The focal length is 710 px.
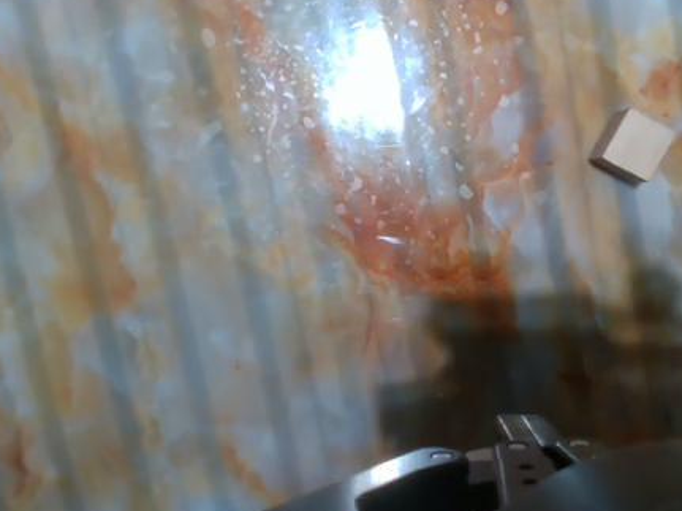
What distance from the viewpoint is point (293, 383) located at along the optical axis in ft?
1.430

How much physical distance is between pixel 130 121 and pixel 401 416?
23.5 centimetres

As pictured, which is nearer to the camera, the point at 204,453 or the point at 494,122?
the point at 494,122

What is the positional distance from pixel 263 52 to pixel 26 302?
0.666ft

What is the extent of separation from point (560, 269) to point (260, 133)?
7.63 inches

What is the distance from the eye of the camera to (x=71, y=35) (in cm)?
42.2

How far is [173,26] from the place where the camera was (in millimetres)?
418

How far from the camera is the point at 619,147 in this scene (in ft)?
1.244

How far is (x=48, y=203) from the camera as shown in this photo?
17.09 inches

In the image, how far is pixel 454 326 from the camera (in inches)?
16.73

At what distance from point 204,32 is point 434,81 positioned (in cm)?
13.3

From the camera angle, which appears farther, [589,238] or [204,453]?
[204,453]

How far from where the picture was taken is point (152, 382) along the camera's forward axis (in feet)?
1.450

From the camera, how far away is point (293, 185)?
0.423 meters

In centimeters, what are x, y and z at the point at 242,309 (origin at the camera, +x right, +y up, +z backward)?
(-5.8, -3.2, -43.3)

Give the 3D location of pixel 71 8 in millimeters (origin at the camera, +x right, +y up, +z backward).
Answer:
(-150, 139, -421)

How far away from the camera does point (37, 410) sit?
44.9cm

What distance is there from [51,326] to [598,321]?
1.071 feet

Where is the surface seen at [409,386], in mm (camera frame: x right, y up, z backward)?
(41, -80, -431)

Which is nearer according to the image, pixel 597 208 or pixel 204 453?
pixel 597 208

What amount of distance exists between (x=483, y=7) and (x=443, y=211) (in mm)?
117
